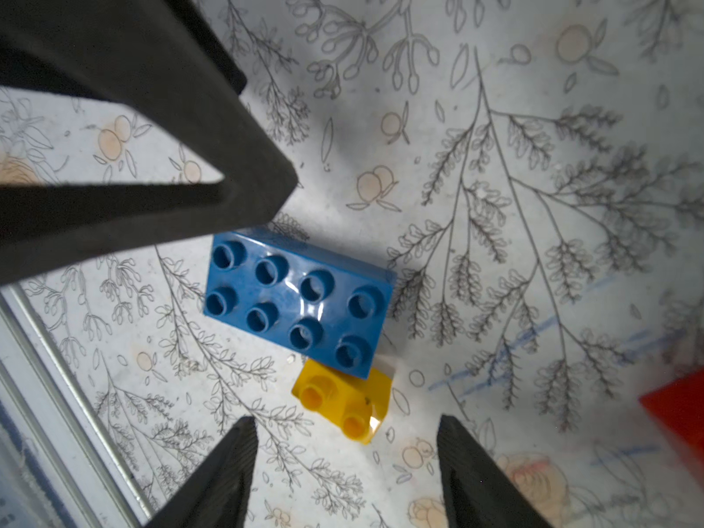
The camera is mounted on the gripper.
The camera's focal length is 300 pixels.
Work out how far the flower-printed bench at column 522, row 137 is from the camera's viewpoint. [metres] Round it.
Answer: About 0.09 m.
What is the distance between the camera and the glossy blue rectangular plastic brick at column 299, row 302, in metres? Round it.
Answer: About 0.10 m.
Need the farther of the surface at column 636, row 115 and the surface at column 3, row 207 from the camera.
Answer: The surface at column 636, row 115.
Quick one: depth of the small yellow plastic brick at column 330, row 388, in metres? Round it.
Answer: About 0.10 m.
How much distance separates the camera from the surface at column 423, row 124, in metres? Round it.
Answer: About 0.10 m.
